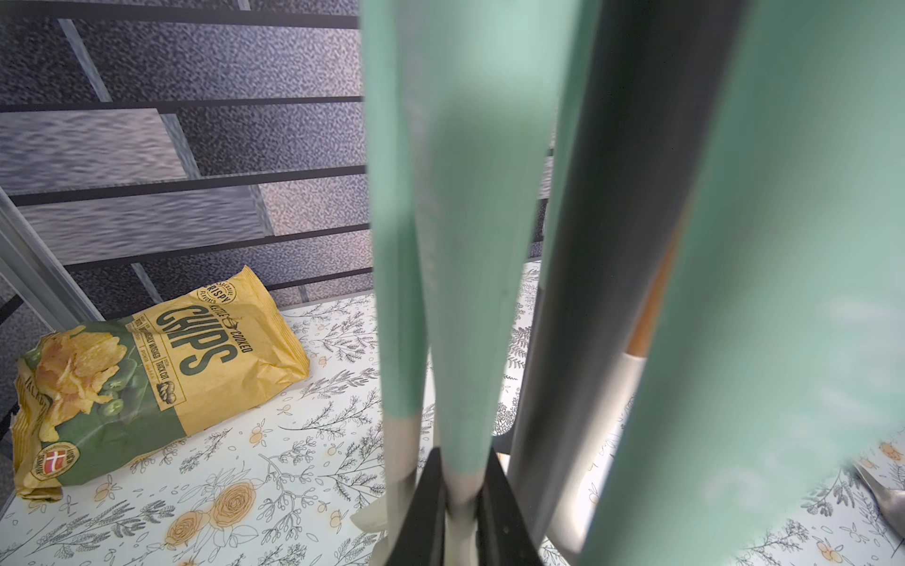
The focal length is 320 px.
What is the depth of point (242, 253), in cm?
50.8
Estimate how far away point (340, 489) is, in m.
0.33
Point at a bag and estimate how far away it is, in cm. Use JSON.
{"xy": [127, 384], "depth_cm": 32.2}
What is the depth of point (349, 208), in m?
0.53
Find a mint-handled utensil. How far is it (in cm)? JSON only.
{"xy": [400, 456], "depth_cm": 8.9}
